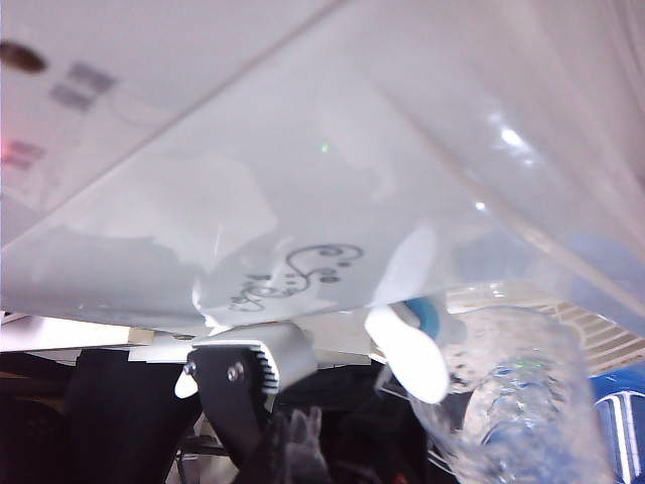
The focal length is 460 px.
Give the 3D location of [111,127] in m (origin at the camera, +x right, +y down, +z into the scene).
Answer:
(-0.030, -0.016, 0.064)

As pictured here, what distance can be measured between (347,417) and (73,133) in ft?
0.66

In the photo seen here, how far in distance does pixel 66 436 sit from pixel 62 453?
0.05 metres

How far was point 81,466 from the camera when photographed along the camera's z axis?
3.528ft

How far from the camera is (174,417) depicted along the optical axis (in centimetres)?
97.4

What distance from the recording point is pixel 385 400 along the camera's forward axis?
24.1 centimetres

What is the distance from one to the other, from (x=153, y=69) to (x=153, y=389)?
103.4cm

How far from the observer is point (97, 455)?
1.03m

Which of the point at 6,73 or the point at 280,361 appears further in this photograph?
the point at 280,361

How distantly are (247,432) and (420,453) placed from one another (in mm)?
93

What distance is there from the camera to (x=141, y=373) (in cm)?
99.1

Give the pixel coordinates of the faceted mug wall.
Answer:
(515, 404)

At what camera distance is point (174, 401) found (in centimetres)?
96.9

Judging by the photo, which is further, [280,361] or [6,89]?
[280,361]

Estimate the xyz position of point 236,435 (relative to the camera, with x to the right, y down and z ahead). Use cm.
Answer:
(-3.9, 8.2, 19.5)

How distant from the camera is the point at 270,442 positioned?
0.08 meters

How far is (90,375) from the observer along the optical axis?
3.790 feet

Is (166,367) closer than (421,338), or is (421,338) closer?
(421,338)
